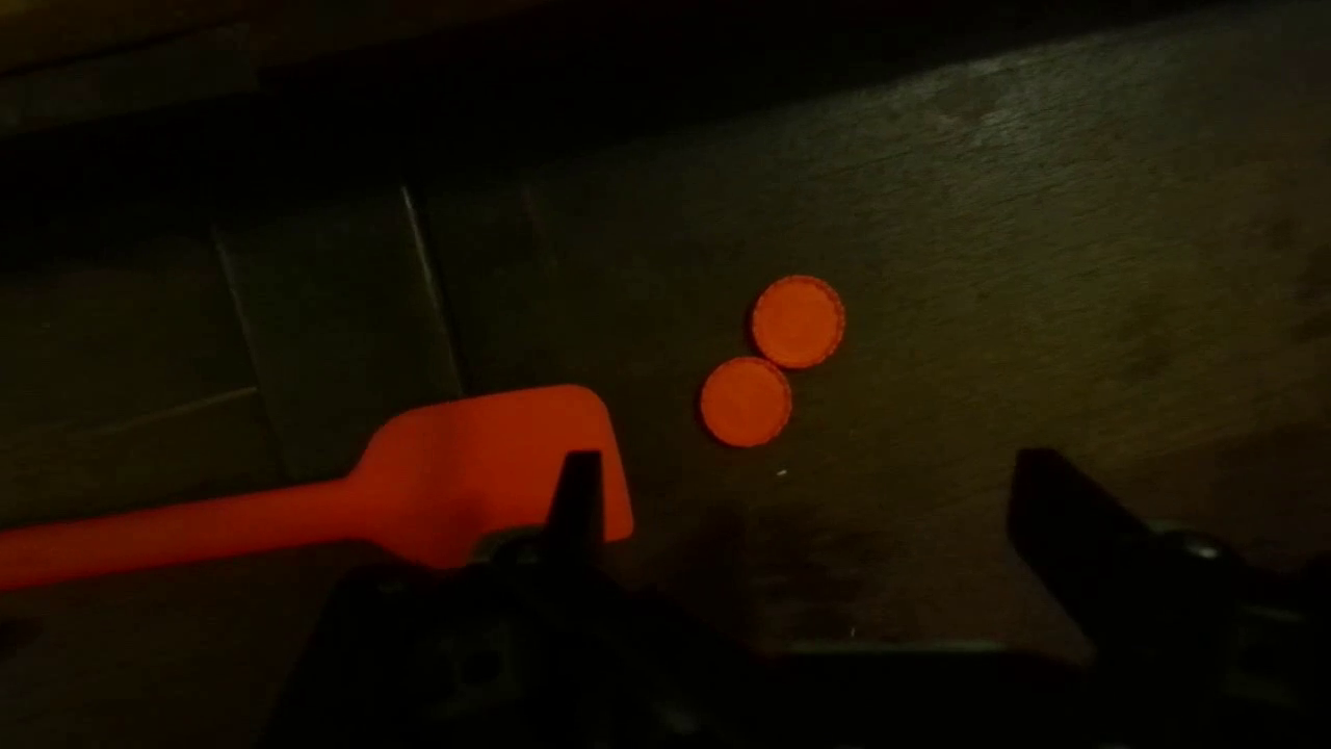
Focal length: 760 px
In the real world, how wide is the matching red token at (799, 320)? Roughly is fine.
about 3 cm
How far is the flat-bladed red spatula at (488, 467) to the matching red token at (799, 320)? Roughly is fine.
about 12 cm
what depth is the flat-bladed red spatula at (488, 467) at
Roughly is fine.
about 27 cm
